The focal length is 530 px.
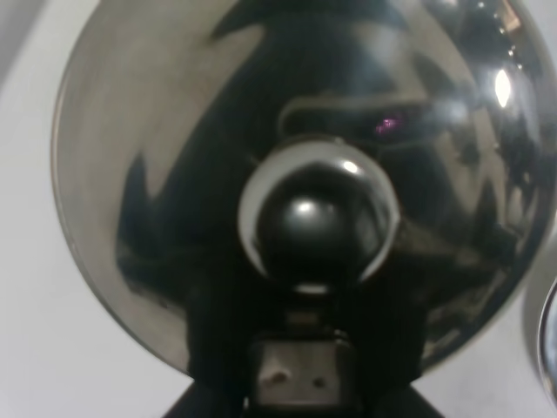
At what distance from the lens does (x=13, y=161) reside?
0.857 ft

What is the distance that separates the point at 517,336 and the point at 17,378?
0.819 ft

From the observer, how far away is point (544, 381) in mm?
194

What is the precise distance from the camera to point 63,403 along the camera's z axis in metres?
0.277

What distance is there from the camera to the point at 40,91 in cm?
24.9

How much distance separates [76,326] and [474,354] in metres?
0.187

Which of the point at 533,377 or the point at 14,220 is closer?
the point at 533,377

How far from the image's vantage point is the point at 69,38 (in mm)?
239

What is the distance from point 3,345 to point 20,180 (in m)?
0.093

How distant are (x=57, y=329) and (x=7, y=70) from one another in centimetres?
12.9

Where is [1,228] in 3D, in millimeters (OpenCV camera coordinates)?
(-144, 8, 273)

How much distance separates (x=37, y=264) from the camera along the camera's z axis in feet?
0.879

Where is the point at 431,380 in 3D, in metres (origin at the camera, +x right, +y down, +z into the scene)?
(0.057, 0.065, 0.206)

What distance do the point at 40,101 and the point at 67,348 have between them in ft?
0.403

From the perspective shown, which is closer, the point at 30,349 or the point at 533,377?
the point at 533,377

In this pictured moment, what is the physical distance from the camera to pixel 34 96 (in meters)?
0.251

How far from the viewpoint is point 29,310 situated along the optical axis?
0.275 meters

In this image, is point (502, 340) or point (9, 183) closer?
point (502, 340)

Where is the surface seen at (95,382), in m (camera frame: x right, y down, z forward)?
(-0.094, 0.085, 0.267)

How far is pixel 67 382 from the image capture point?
274 mm

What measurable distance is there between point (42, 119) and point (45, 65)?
0.025 metres
